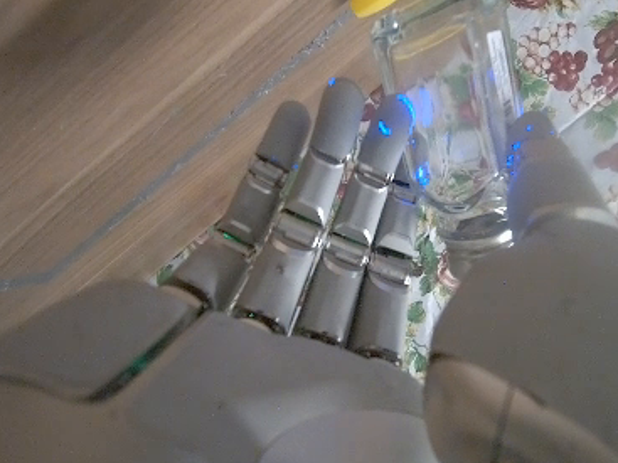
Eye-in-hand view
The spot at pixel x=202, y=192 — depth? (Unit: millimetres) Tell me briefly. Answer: Roughly 474 mm.
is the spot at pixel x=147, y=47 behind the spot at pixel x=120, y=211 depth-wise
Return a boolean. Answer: false
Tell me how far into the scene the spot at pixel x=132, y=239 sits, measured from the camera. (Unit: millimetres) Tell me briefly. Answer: Around 457 mm.
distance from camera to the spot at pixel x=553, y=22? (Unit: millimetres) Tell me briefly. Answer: Estimated at 522 mm.
